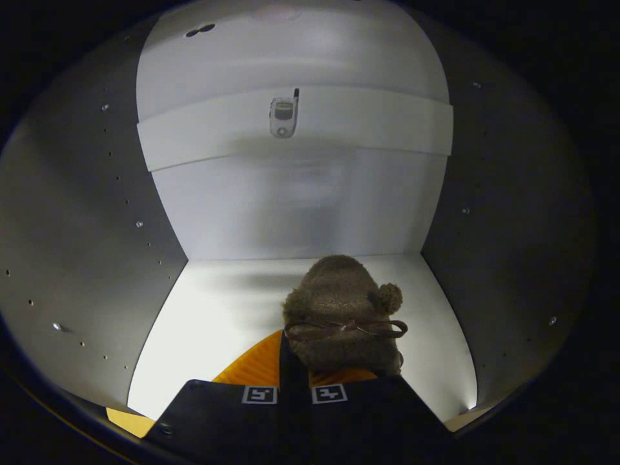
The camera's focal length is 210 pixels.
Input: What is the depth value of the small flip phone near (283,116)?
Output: approx. 16.1 centimetres
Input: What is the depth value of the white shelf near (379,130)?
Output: approx. 16.8 centimetres
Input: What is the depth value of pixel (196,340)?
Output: approx. 16.0 centimetres
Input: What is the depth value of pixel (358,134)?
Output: approx. 17.3 centimetres
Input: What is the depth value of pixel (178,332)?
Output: approx. 16.4 centimetres
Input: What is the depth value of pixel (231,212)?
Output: approx. 22.1 centimetres
